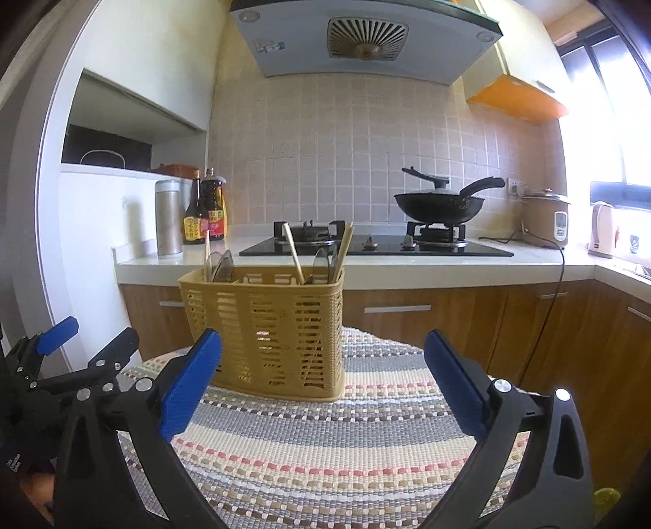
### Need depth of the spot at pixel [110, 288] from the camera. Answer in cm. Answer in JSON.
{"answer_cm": 46.4}

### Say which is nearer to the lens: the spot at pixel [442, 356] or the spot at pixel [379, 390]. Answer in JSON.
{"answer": "spot at pixel [442, 356]"}

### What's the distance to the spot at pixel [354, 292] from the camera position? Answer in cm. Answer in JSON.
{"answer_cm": 48.9}

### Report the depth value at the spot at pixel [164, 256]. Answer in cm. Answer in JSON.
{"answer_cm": 54.7}

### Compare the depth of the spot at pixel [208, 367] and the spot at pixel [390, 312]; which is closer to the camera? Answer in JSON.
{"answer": "spot at pixel [208, 367]"}

